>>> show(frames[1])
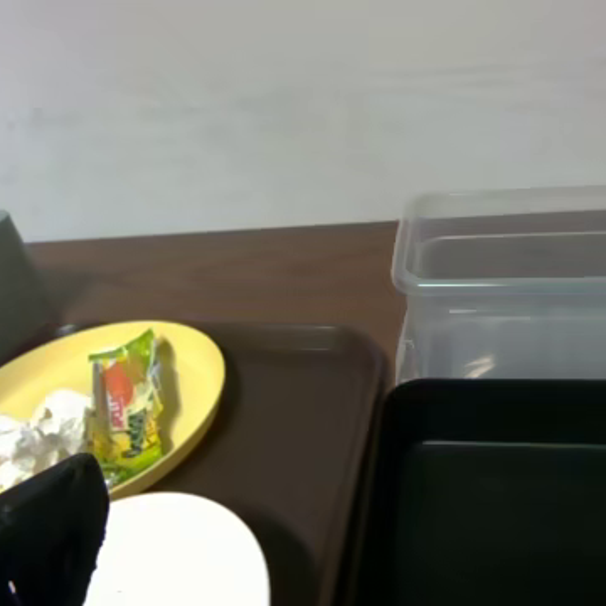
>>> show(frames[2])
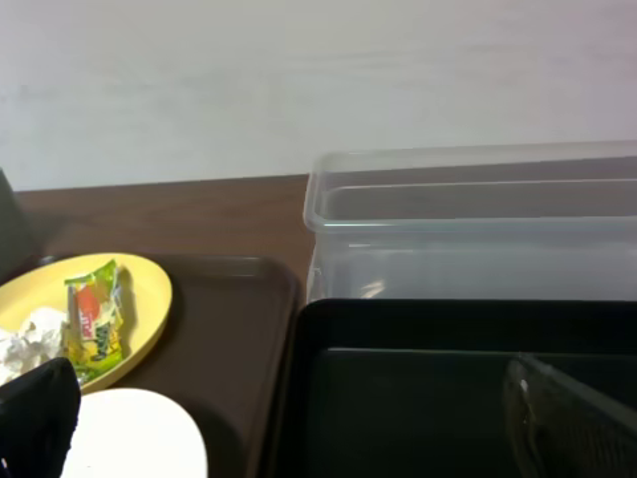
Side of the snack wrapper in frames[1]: left.
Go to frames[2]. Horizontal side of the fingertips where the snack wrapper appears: left
